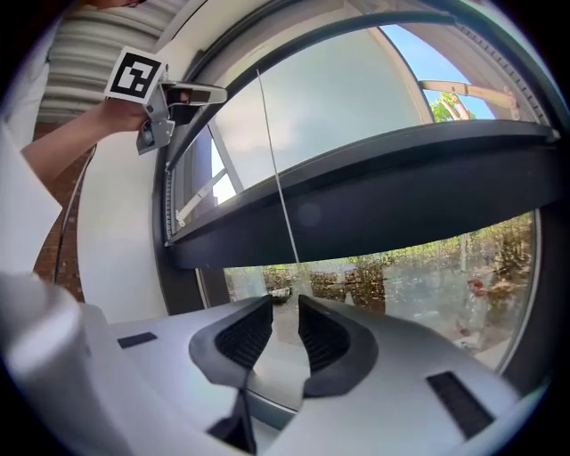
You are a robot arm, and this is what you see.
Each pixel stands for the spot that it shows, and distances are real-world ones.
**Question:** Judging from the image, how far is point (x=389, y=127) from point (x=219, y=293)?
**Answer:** Approximately 0.810 metres.

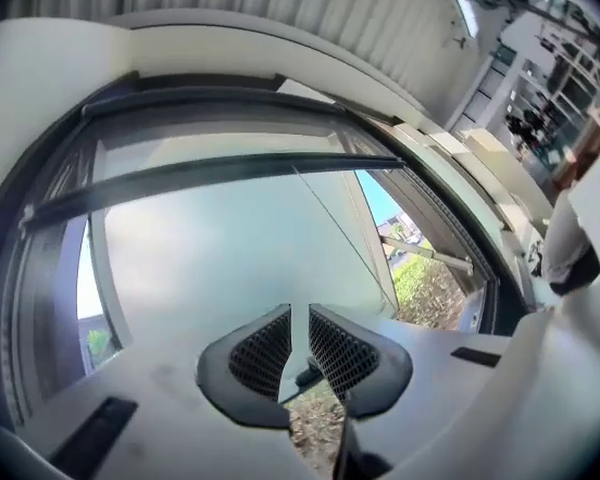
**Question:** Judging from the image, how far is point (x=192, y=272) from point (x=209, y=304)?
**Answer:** Approximately 0.082 metres.

